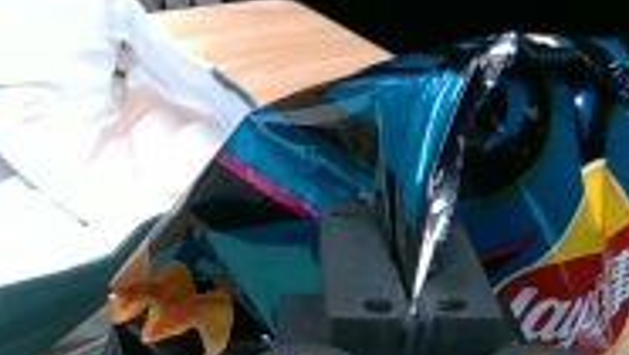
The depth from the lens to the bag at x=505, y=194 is 13.2 cm.
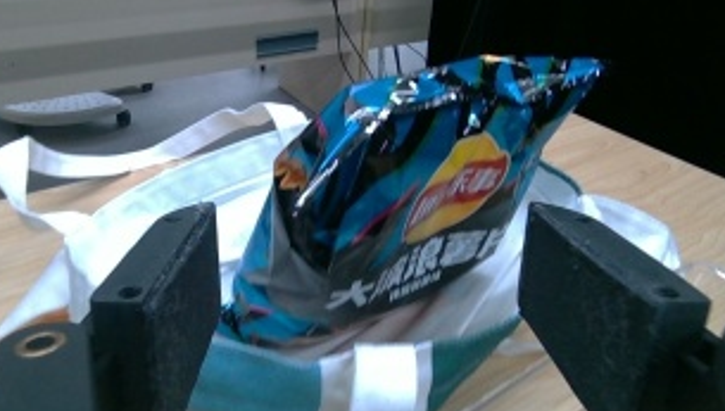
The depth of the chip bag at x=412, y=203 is 21.1 cm.
